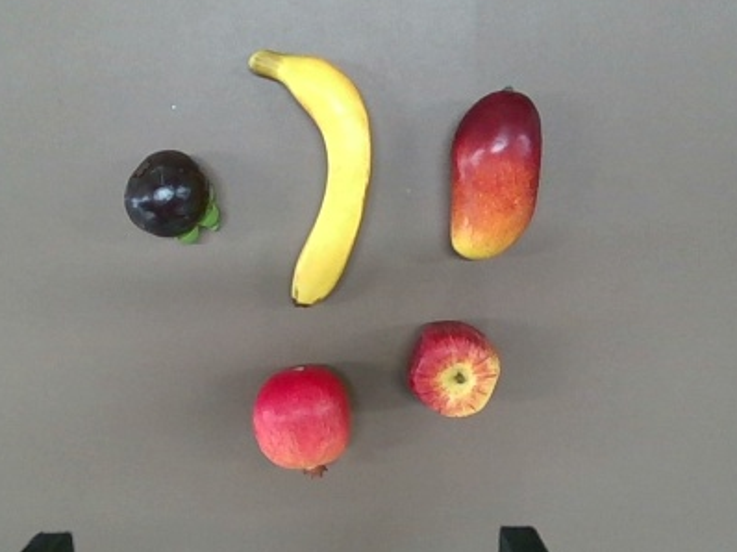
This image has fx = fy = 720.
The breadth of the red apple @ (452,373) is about 6 centimeters.
